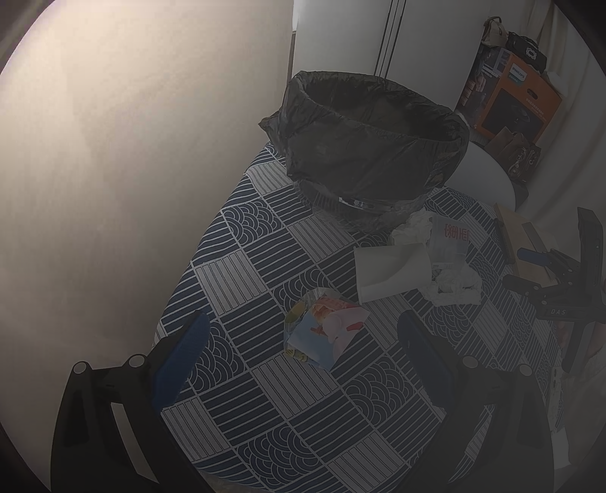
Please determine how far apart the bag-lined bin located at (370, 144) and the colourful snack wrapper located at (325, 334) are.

20.3 centimetres

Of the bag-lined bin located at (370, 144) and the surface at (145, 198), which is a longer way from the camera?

the surface at (145, 198)

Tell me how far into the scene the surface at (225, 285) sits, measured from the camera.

28.9 centimetres

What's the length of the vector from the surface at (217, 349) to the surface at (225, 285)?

8.4 centimetres

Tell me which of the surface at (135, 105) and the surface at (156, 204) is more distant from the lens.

the surface at (156, 204)

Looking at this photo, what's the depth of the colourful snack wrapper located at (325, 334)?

24.9 centimetres

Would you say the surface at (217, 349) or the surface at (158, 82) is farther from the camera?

the surface at (158, 82)

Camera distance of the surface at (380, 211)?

28.6 centimetres

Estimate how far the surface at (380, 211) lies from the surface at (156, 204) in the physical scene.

44.8 centimetres

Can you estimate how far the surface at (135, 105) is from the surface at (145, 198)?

19.1 centimetres

